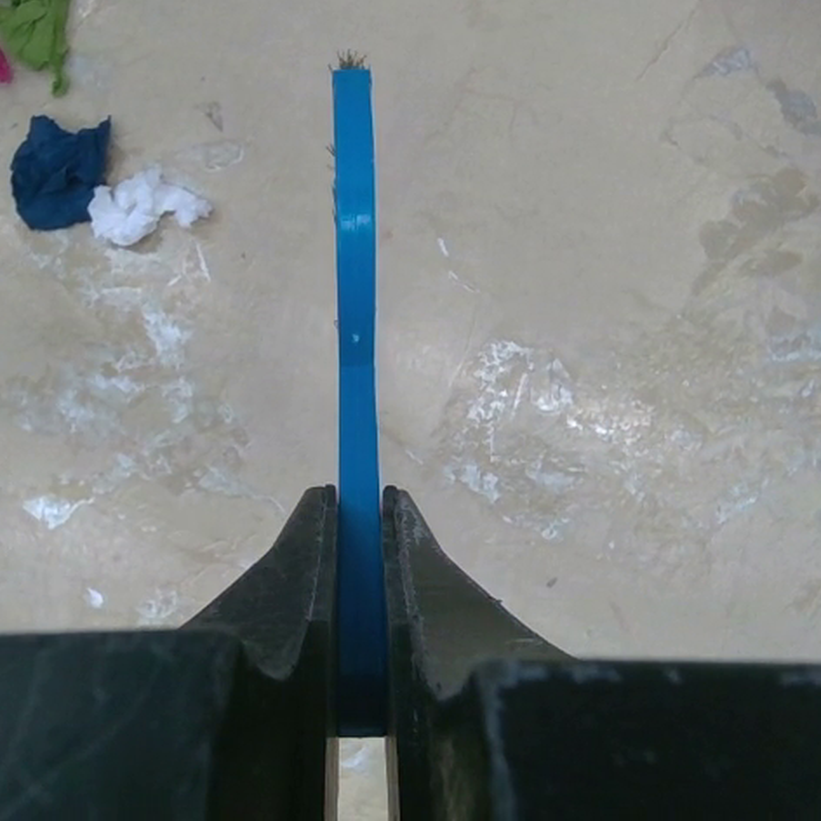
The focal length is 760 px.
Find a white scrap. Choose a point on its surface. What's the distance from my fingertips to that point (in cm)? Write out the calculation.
Where the fingertips would meet: at (359, 548), depth ≈ 14.8 cm
White scrap: at (126, 207), depth ≈ 34.8 cm
Ahead = object depth - fingertip depth = 34.8 - 14.8 = 20.0 cm
Right of the fingertips ≈ -11.0 cm
Down from the fingertips ≈ -12.1 cm
Straight-line distance = √(ahead² + right² + down²) = √(20.0² + (-11.0)² + (-12.1)²) = 25.8 cm
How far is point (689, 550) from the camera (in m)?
0.35
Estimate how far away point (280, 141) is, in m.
0.36
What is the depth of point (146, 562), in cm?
36.2
